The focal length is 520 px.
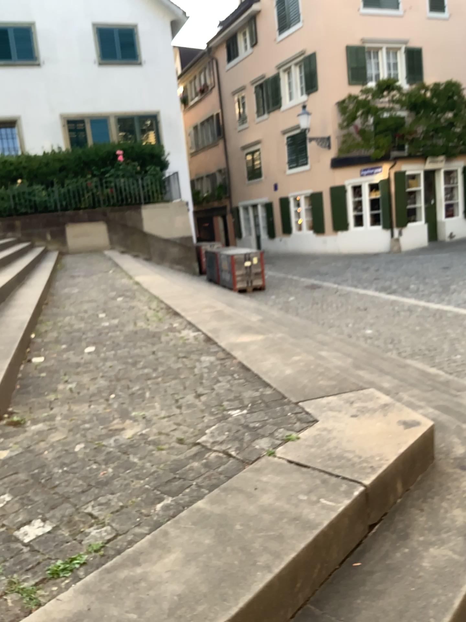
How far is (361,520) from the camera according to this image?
55.5 inches

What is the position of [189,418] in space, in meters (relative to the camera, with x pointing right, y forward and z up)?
(-0.16, 1.99, -0.43)

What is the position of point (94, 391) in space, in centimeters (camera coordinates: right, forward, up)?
(-63, 238, -40)

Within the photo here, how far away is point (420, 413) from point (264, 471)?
67 cm

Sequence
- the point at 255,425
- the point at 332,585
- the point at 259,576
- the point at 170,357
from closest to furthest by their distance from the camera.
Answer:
the point at 259,576
the point at 332,585
the point at 255,425
the point at 170,357

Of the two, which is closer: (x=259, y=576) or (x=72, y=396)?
(x=259, y=576)

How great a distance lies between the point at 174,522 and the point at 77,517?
280mm

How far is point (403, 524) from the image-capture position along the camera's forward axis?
1.47 meters

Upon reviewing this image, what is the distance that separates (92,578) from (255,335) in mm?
1976

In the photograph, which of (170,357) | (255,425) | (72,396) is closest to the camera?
(255,425)

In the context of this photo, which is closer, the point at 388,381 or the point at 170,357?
the point at 388,381

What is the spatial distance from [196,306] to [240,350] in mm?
1316

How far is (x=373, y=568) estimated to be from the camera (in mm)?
1317

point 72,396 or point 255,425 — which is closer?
point 255,425

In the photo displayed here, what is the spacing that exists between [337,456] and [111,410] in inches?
39.0

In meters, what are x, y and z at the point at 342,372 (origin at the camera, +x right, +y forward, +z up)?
(0.49, 2.31, -0.30)

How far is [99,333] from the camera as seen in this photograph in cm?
348

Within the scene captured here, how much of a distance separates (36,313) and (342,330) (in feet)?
8.26

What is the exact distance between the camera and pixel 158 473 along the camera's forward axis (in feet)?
5.25

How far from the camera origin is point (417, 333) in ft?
15.5

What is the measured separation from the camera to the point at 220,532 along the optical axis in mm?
1277

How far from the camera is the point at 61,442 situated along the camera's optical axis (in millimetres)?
1887

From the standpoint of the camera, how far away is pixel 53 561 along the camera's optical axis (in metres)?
1.25
